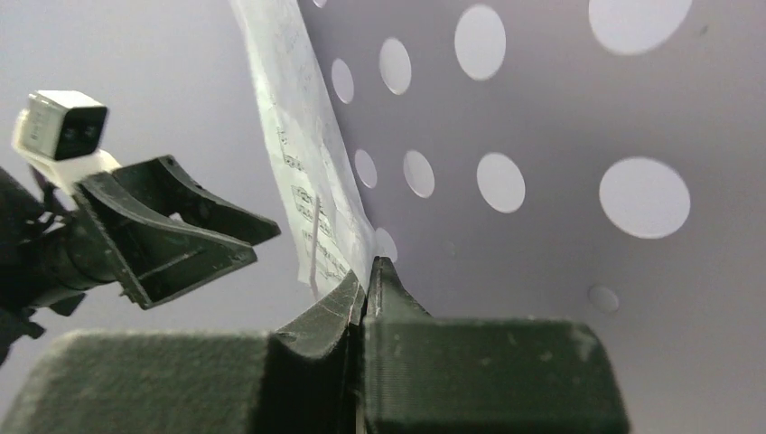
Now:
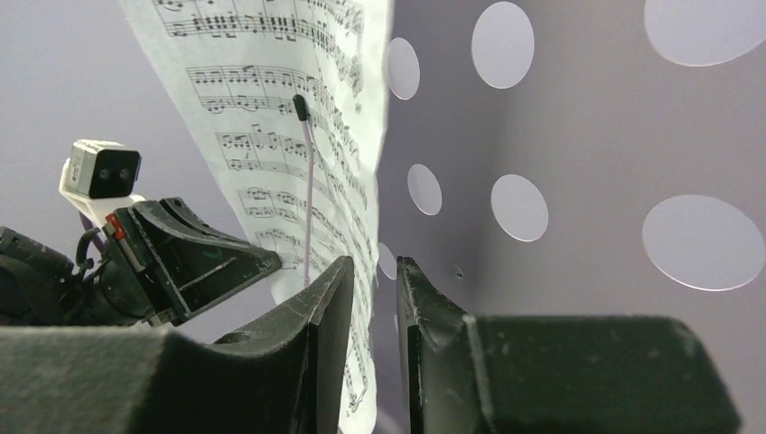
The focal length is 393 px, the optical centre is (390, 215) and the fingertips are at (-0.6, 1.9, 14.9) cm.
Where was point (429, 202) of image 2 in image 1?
[422, 185]
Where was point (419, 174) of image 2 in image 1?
[413, 160]
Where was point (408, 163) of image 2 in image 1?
[403, 150]
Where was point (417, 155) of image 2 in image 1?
[411, 142]
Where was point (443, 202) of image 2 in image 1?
[435, 184]
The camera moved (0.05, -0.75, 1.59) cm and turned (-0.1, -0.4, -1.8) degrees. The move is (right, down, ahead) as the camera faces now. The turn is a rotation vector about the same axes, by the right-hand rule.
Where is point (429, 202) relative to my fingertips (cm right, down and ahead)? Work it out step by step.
In image 1: (422, 185)
Lens distortion: small
With the camera's turn undone = (422, 185) rotated by (0.1, 0.4, 1.8) degrees = (426, 185)
Parallax in y = 185 - 202 = -17 px
Pixels from centre = 185 - 215 = -30 px
Depth = (focal length * move down - pixels from centre * move ahead) / parallax = (393 * (-0.75) - (-30) * 1.59) / (-17) = (-294.75 - (-47.7)) / (-17) = -247.05 / (-17) = 14.5 cm
Right of the camera = (x - centre x) * depth / focal length = (429 - 390) * 14.5 / 393 = 1.4 cm
Down from the camera = (y - centre y) * depth / focal length = (202 - 215) * 14.5 / 393 = -0.5 cm
Offset = (right, down, depth) - fingertips = (1.4, -0.5, 14.5) - (-0.6, 1.9, 14.9) = (2.0, -2.4, -0.4) cm
Between the fingers? no
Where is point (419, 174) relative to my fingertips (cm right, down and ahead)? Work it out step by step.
In image 1: (413, 160)
Lens distortion: small, but the parallax is too slight for a reliable depth
Depth by eye: about 14.9 cm
Right of the camera = (x - centre x) * depth / focal length = (419 - 390) * 14.9 / 393 = 1.1 cm
Down from the camera = (y - centre y) * depth / focal length = (174 - 215) * 14.9 / 393 = -1.6 cm
Offset = (right, down, depth) - fingertips = (1.1, -1.6, 14.9) - (-0.6, 1.9, 14.9) = (1.7, -3.5, 0.0) cm
Between the fingers? no
